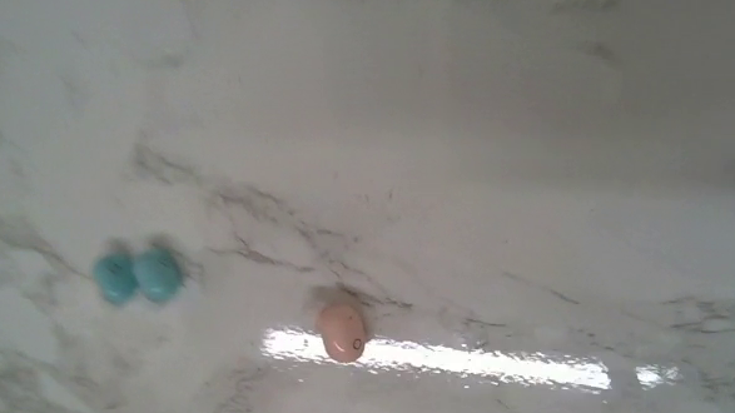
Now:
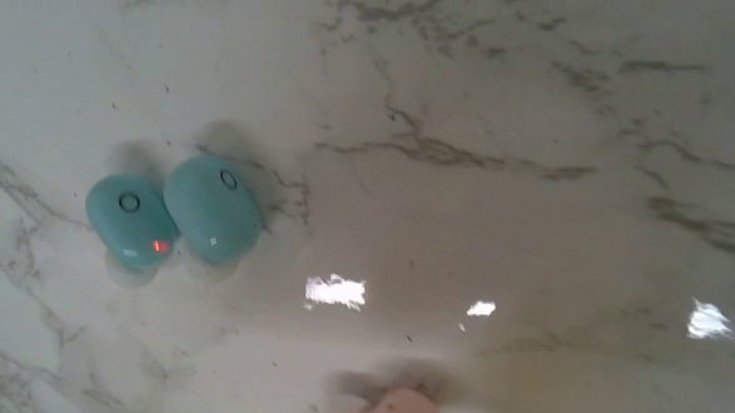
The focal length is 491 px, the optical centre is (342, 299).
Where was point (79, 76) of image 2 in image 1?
[95, 205]
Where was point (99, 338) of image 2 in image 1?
[88, 343]
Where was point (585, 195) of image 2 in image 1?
[313, 278]
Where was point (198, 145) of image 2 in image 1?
[152, 243]
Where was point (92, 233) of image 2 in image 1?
[91, 281]
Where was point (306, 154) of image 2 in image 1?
[201, 252]
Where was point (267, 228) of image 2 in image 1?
[182, 284]
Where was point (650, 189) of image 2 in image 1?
[335, 277]
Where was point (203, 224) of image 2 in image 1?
[150, 282]
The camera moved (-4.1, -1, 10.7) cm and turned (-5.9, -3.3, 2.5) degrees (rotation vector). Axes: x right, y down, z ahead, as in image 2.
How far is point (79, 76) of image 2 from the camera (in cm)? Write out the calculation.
Same point in image 1: (95, 205)
Lens distortion: small
Without the rotation = (95, 205) rotated by (5.9, 3.3, -2.5) degrees = (119, 165)
Disparity in y = 165 - 76 = 89 px
Pixels from centre = 165 - 299 = -134 px
Depth = (focal length * move down - pixels from centre * move ahead) / disparity = (491 * (-1) - (-134) * 10.7) / 89 = (-491 - (-1433.8)) / 89 = 942.8 / 89 = 10.6 cm
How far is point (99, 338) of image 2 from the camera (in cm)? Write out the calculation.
Same point in image 1: (88, 343)
Lens distortion: small
Without the rotation = (88, 343) rotated by (5.9, 3.3, -2.5) degrees = (125, 302)
Disparity in y = 302 - 338 = -36 px
Pixels from centre = 302 - 299 = 3 px
Depth = (focal length * move down - pixels from centre * move ahead) / disparity = (491 * (-1) - 3 * 10.7) / (-36) = (-491 - 32.1) / (-36) = -523.1 / (-36) = 14.5 cm
